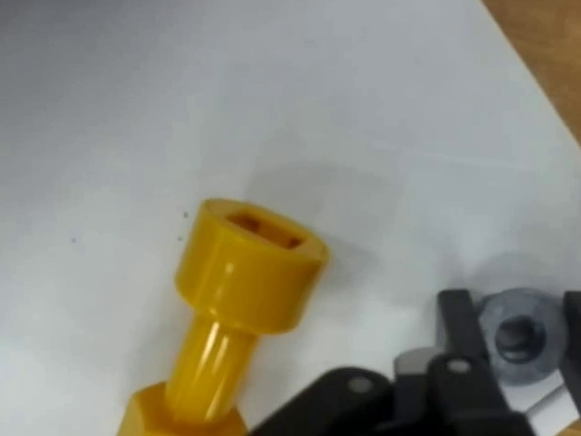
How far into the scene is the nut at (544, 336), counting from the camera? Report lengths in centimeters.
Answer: approximately 15.9 centimeters
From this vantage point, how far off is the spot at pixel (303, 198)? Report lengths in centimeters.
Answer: approximately 16.4 centimeters
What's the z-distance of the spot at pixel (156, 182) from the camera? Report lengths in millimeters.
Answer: approximately 166 millimeters
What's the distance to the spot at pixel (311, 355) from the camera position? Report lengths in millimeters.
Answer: approximately 173 millimeters
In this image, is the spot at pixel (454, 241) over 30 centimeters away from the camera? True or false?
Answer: false
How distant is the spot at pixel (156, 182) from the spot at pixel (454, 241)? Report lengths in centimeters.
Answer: approximately 7.2 centimeters
